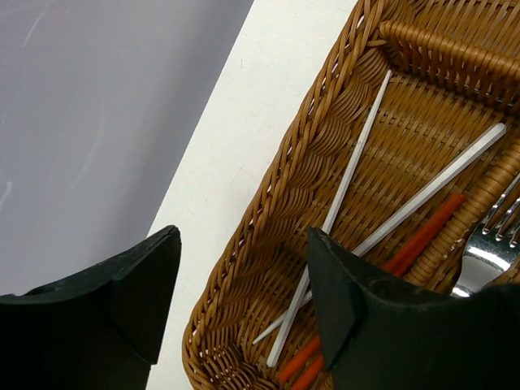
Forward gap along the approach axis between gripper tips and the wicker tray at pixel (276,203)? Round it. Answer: I'd say 5cm.
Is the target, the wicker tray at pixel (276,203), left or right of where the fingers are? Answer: Right!
